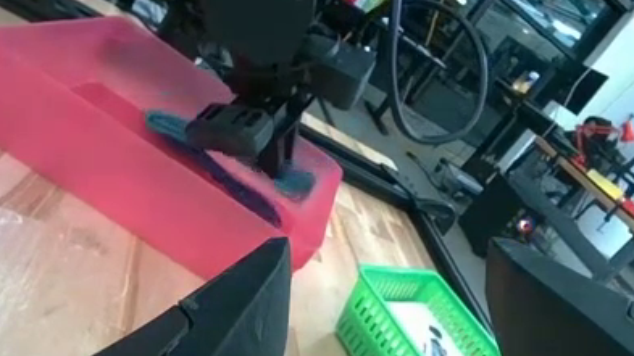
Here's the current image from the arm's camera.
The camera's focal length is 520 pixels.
Input: closer one? the surface at (444,81) / the surface at (615,248)
A) the surface at (615,248)
B) the surface at (444,81)
Output: A
Input: So how far away from us is the surface at (554,12) in this picture?
A) 0.67 m
B) 2.37 m
C) 4.45 m
D) 1.26 m
Output: C
Input: Please report the distance between the lens and the surface at (431,293).
A) 0.93 m
B) 3.82 m
C) 0.46 m
D) 1.88 m
Output: C
Input: Estimate the camera's range to the surface at (118,89).
A) 0.51 m
B) 0.11 m
C) 1.08 m
D) 0.24 m
Output: A
Input: Give me the range from the camera to the surface at (478,250).
A) 1.57 m
B) 3.36 m
Output: B
Input: What's the distance to the surface at (18,168) from the camera position?
A) 0.36 m
B) 0.18 m
Output: A
Input: What distance separates the surface at (444,81) from the surface at (18,168)?
A) 9.04 m
B) 4.26 m
Output: B
